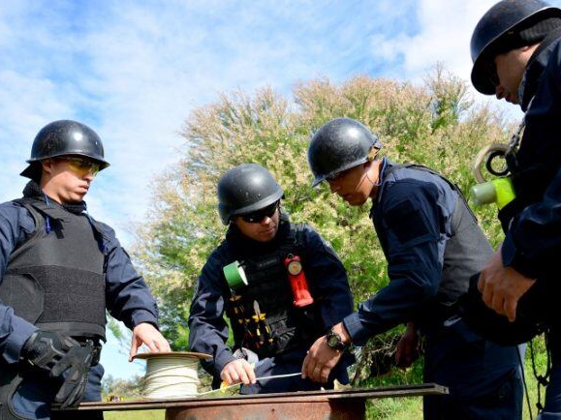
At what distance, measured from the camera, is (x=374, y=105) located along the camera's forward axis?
1792 cm

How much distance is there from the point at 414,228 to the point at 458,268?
0.40m

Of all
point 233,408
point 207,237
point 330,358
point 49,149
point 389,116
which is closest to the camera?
point 233,408

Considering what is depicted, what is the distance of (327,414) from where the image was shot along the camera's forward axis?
295 cm

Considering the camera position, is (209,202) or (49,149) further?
(209,202)

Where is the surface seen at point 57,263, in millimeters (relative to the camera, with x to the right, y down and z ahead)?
(-1406, 340, 3933)

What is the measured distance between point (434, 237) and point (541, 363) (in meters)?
12.7

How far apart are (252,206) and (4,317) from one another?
1893mm

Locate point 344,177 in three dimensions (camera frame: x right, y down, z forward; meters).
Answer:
(0.44, -0.22, 4.18)

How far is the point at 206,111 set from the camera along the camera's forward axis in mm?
17596

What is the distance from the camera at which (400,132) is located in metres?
17.7

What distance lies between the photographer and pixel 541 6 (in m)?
2.67

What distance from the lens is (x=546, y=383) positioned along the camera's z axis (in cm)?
233

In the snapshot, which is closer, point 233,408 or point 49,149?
point 233,408

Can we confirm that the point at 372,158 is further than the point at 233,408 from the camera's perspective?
Yes

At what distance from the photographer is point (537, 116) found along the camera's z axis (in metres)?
2.16

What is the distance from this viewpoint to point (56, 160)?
4343 millimetres

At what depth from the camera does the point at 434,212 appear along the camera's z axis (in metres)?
3.50

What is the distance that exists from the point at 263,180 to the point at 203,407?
2.16 meters

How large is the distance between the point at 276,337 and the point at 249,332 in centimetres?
25

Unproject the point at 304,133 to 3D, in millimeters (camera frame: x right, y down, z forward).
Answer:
(659, -2084, 16457)

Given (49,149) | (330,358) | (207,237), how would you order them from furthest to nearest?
(207,237) > (49,149) > (330,358)

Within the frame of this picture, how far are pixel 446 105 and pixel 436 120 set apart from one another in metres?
0.59
